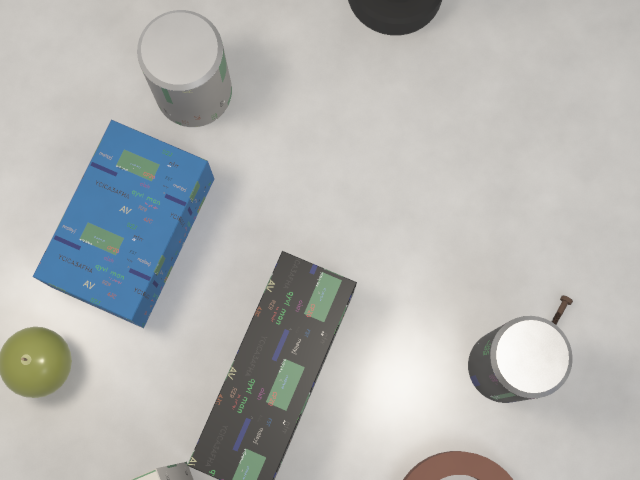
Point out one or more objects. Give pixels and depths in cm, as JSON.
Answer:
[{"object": "box", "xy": [126, 223], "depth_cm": 85.8}]

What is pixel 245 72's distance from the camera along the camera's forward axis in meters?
0.954

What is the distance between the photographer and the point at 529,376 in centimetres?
77.9

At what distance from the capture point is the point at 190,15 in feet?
2.782

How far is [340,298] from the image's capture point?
2.757 ft

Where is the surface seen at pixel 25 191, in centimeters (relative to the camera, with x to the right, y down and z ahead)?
(-27.9, -4.6, 92.9)

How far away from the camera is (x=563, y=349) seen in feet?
2.569

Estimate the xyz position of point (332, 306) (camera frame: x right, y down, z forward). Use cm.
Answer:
(1.1, 5.7, 83.9)

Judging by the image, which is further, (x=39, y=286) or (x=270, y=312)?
(x=39, y=286)

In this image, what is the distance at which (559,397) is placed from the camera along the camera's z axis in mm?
897

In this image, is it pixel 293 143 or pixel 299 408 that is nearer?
pixel 299 408

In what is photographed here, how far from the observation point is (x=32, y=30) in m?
0.961

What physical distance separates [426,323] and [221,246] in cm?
20.4

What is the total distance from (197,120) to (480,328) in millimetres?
328

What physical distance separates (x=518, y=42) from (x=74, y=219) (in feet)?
1.505

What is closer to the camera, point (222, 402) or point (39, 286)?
point (222, 402)

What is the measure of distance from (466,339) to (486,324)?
0.077 ft

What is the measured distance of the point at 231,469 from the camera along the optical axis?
31.95 inches
